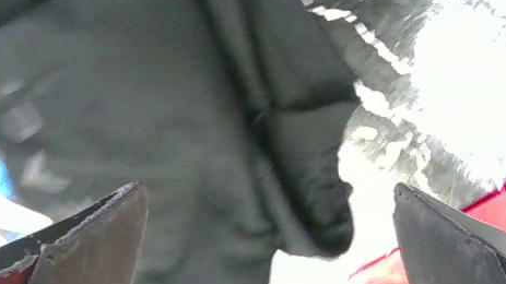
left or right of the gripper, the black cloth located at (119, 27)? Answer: From the hand's current position, the black cloth located at (119, 27) is to the left.
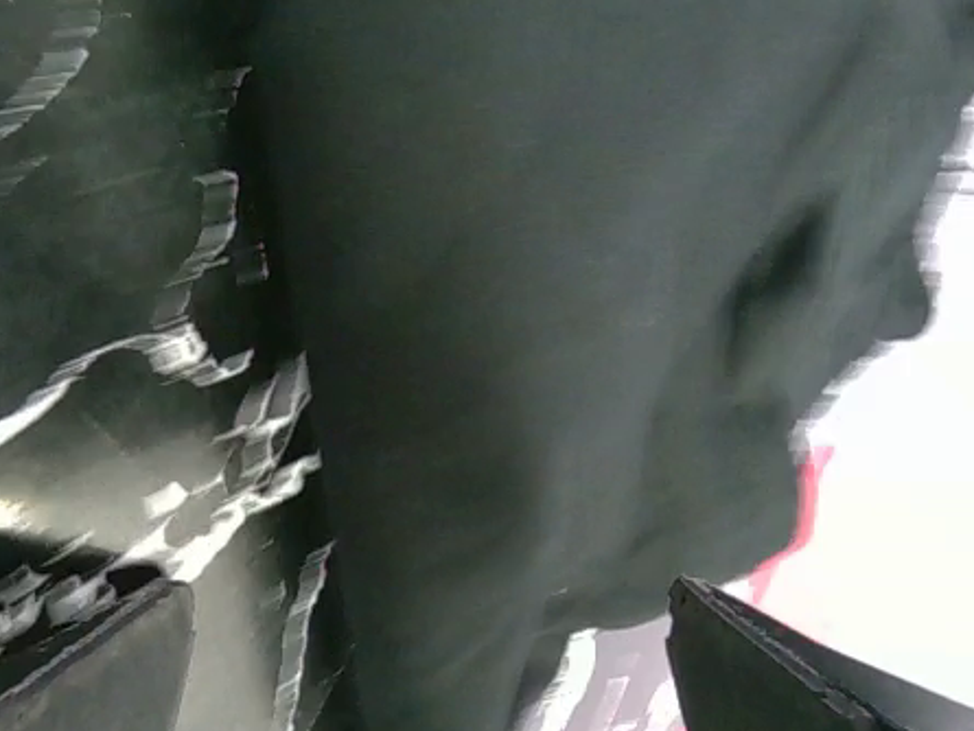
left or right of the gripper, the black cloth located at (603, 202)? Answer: From the hand's current position, the black cloth located at (603, 202) is to the right.
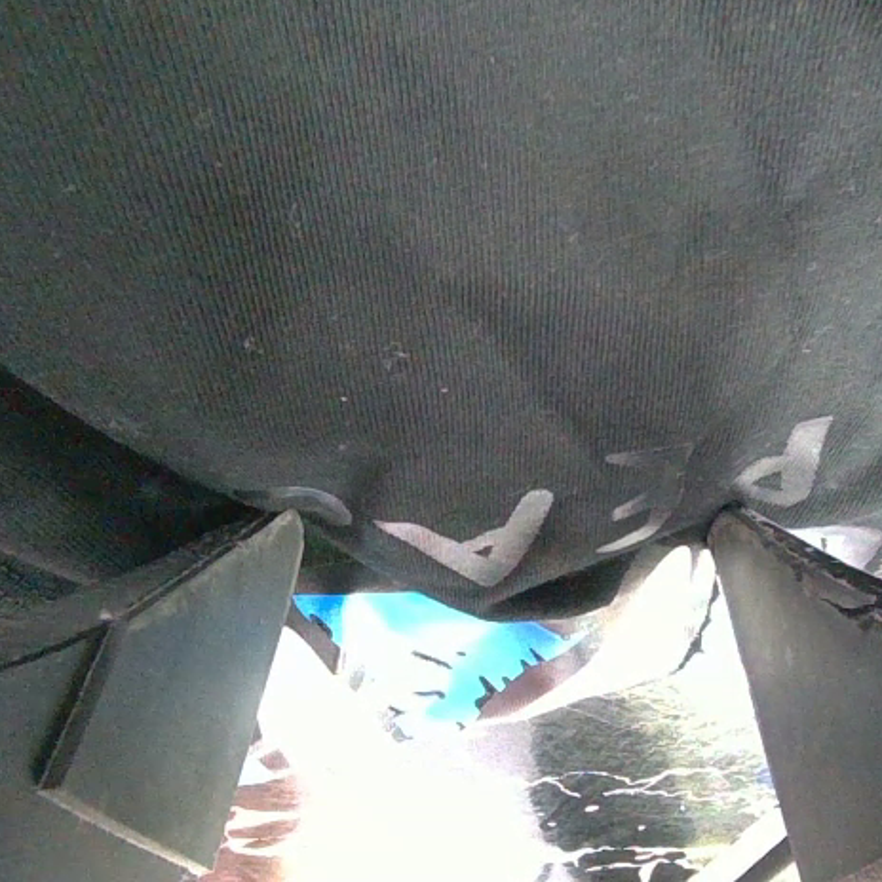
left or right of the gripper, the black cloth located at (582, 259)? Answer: From the hand's current position, the black cloth located at (582, 259) is to the right.
